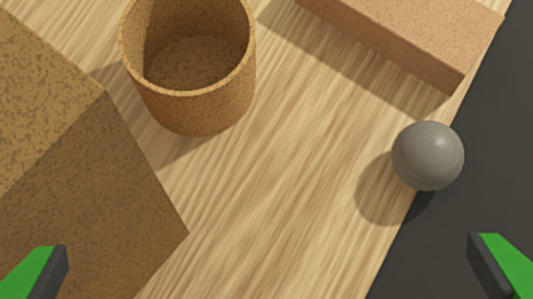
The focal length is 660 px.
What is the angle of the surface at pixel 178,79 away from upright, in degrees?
90 degrees
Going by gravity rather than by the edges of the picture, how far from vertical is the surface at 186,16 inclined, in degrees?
1 degree
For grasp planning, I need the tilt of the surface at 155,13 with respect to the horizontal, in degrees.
89 degrees
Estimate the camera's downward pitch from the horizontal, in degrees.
72 degrees
